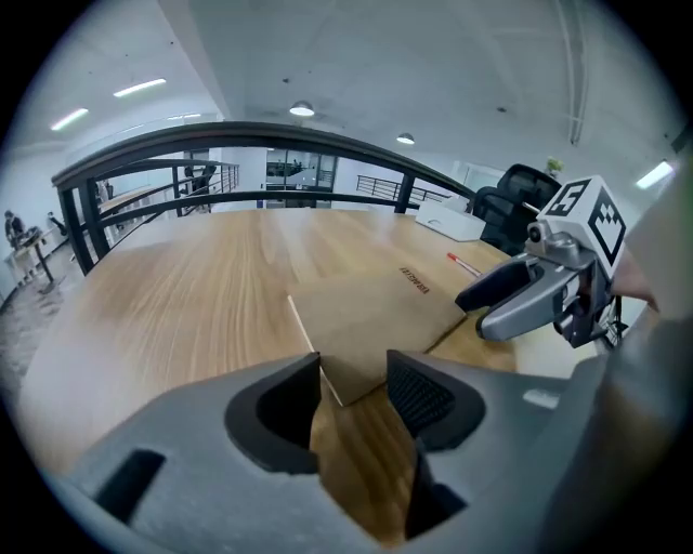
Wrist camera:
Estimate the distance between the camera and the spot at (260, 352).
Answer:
About 11 centimetres
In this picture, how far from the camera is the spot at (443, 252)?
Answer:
About 37 centimetres
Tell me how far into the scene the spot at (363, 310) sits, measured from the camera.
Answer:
About 14 centimetres
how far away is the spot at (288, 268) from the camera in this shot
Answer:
About 20 centimetres
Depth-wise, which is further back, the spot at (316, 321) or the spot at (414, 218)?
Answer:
The spot at (414, 218)
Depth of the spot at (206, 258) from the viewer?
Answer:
About 19 centimetres
